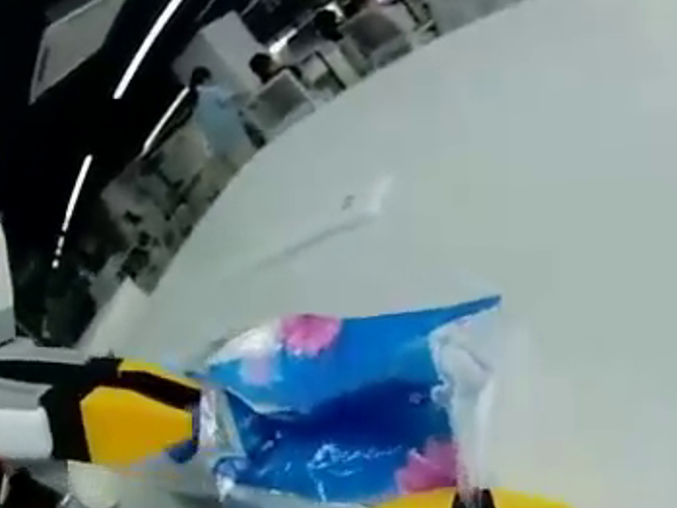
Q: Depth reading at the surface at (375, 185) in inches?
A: approximately 13.8 inches
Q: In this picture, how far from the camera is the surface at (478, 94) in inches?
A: approximately 14.0 inches
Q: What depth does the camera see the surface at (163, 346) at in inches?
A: approximately 20.4 inches
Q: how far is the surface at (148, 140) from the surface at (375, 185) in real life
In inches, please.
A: approximately 218.7 inches
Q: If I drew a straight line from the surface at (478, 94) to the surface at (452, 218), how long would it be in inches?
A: approximately 7.5 inches
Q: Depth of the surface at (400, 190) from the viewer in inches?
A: approximately 12.1 inches
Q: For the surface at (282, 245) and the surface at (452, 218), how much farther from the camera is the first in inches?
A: approximately 6.9 inches
